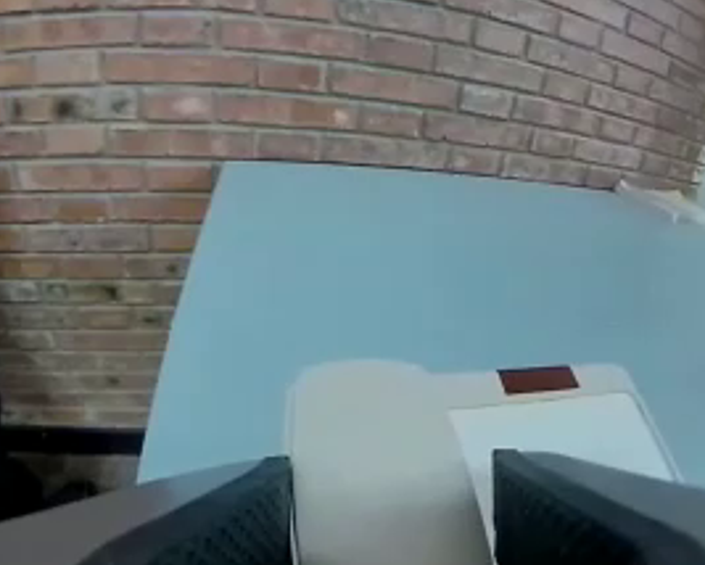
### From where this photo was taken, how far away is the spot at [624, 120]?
approximately 0.752 m

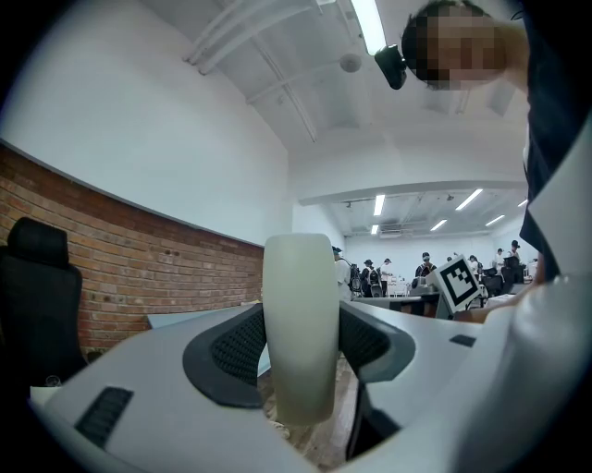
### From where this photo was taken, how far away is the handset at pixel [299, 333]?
approximately 0.072 m

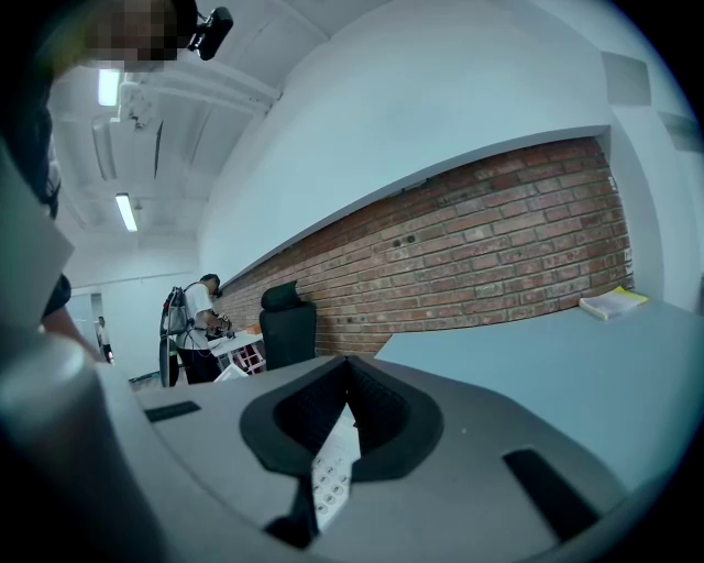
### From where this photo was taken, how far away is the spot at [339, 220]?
approximately 0.936 m

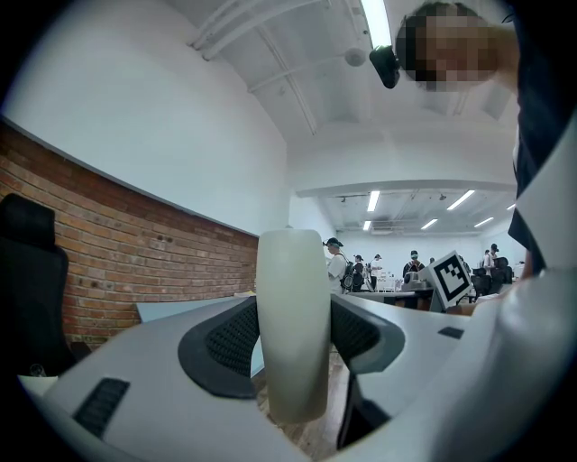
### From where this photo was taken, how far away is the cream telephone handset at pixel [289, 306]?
approximately 0.075 m

